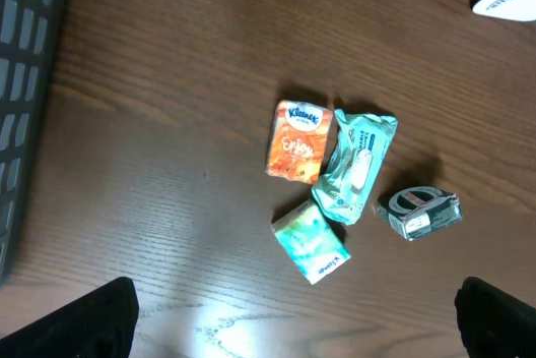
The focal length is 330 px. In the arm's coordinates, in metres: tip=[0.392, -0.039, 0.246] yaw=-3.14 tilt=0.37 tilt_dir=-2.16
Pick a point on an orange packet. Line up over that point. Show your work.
Orange packet: at (304, 119)
Where the gripper would land: (240, 175)
Offset right in the picture ≈ 0.058 m
Offset up in the picture ≈ 0.057 m
Picture right, in the arm's axes = (cos(yaw), sin(yaw)) = (cos(-3.14), sin(-3.14)) = (-1.000, -0.002)
Picture up, in the arm's axes = (-sin(yaw), cos(yaw)) = (0.002, -1.000)
Move = offset right × picture right + offset up × picture up = 0.058 × (-1.000, -0.002) + 0.057 × (0.002, -1.000) = (-0.058, -0.057) m
New position = tip + move = (0.392, -0.039) + (-0.058, -0.057) = (0.334, -0.096) m
Distance to move = √((-0.058)² + (-0.057)²) = 0.081 m
Lined up already (within 0.02 m)? 0.081 ≥ 0.02, so no
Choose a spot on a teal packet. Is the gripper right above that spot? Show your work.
Teal packet: at (342, 188)
Where the gripper would land: (240, 175)
Offset right in the picture ≈ 0.098 m
Offset up in the picture ≈ -0.010 m
Picture right, in the arm's axes = (cos(yaw), sin(yaw)) = (cos(-3.14), sin(-3.14)) = (-1.000, -0.002)
Picture up, in the arm's axes = (-sin(yaw), cos(yaw)) = (0.002, -1.000)
Move = offset right × picture right + offset up × picture up = 0.098 × (-1.000, -0.002) + (-0.010) × (0.002, -1.000) = (-0.098, 0.010) m
New position = tip + move = (0.392, -0.039) + (-0.098, 0.010) = (0.294, -0.029) m
Distance to move = √((-0.098)² + 0.010²) = 0.099 m
Lined up (within 0.02 m)? 0.099 ≥ 0.02, so no
